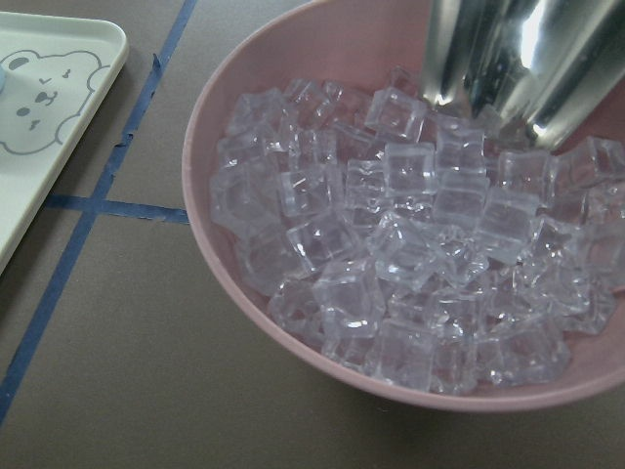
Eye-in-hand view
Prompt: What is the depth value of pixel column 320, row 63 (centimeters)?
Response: The depth is 22.9cm.

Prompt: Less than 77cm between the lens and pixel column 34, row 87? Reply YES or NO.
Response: YES

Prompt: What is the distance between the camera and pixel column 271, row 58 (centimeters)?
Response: Looks like 21.1cm.

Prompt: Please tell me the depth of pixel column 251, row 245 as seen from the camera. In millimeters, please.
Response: I'd estimate 186mm.

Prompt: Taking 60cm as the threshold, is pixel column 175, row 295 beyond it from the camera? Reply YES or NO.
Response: NO

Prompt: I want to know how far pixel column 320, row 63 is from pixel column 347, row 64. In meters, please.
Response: That's roughly 0.016m.

